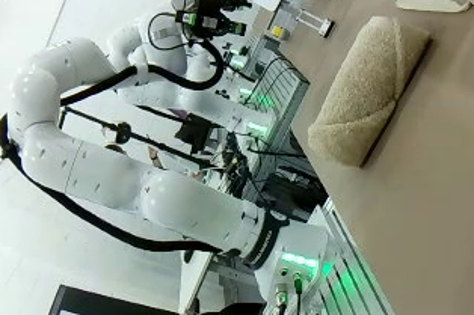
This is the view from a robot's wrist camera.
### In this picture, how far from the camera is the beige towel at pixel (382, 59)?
I'd say 27.4 inches.

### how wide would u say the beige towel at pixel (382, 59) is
Looks like 3.4 inches.

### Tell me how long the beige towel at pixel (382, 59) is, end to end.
7.9 inches, roughly.

